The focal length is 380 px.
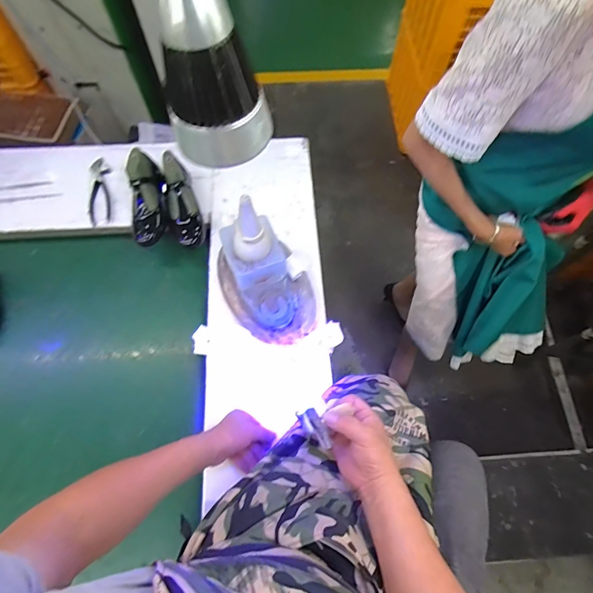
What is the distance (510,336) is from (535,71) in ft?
2.059

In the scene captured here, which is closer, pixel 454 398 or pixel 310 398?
pixel 310 398

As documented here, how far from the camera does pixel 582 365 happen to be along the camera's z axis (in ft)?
4.692

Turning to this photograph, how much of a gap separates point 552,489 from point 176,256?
120.2 centimetres

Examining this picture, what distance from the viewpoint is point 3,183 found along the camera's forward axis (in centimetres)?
96.3

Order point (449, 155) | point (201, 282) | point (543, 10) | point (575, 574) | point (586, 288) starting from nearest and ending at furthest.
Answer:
point (543, 10)
point (449, 155)
point (201, 282)
point (575, 574)
point (586, 288)

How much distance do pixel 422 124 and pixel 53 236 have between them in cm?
88.3

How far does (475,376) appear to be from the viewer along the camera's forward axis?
1432 millimetres

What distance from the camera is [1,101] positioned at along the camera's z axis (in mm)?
1350

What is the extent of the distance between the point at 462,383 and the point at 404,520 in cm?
113.8

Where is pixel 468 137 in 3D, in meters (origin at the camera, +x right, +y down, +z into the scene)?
(0.264, -0.244, 0.581)

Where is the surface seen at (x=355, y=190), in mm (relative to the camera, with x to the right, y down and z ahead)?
(314, -556, 1995)

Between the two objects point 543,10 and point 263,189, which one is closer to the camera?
point 543,10

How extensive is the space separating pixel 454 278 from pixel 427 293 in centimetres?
7.8

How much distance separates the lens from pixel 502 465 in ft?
3.615

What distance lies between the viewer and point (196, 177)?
93.2 cm

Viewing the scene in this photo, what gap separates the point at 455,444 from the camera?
66.9cm

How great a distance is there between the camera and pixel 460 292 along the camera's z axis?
36.29 inches

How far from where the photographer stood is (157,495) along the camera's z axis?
515mm

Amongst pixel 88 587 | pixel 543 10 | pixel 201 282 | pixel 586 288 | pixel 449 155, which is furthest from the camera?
pixel 586 288

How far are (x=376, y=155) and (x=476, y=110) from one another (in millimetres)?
1574

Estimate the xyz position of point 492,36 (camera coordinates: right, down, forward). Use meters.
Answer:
(0.248, -0.329, 0.480)

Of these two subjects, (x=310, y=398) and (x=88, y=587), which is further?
(x=310, y=398)
